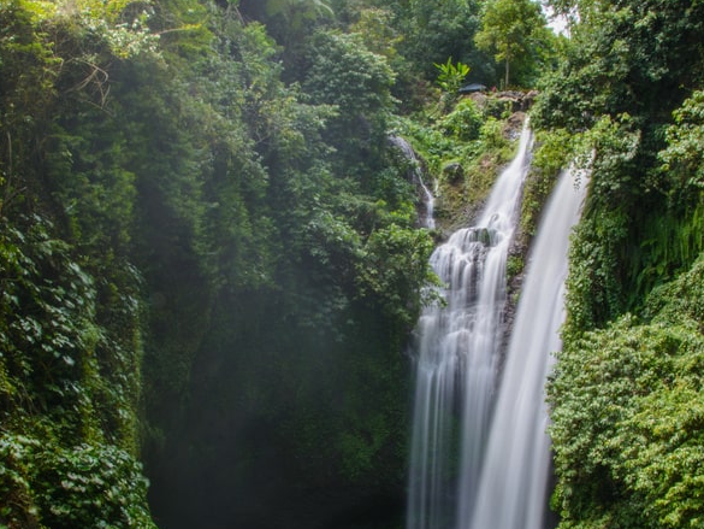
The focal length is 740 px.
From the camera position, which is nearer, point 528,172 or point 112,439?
point 112,439

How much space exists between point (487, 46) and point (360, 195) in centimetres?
1331

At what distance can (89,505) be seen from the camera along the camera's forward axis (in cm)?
564

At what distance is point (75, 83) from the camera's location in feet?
30.2

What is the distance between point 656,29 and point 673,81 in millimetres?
951

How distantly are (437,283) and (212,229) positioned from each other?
545 centimetres

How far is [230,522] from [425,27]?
21229 mm

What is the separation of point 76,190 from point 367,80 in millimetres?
9103

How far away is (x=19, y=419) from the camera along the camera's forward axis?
228 inches

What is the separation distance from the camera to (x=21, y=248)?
6724 mm

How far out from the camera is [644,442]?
8.56 m

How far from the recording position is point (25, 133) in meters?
8.10

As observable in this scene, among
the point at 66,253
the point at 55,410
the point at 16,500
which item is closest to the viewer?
the point at 16,500

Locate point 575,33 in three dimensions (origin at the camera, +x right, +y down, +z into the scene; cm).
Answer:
(467, -480, 1563)

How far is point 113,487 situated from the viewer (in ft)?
19.0

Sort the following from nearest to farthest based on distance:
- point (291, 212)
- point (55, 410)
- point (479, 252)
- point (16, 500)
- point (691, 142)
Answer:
point (16, 500)
point (55, 410)
point (691, 142)
point (291, 212)
point (479, 252)

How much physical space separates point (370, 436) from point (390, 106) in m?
7.60

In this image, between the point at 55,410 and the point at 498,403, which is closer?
the point at 55,410

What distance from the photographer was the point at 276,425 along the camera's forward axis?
14.1 m

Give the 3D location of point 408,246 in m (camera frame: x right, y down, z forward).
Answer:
(1.09, -0.34, 14.29)

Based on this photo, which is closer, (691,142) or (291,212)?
(691,142)

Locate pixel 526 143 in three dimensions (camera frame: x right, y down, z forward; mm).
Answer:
(4759, -3259, 20272)

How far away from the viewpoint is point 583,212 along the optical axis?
1452 centimetres
